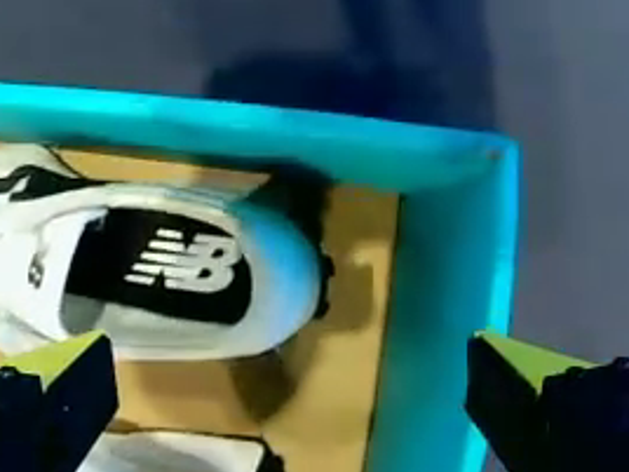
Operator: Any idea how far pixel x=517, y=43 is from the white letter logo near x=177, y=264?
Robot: 26.0cm
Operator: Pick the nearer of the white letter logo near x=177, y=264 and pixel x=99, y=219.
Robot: Pixel x=99, y=219
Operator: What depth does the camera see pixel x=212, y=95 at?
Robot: 28.8cm
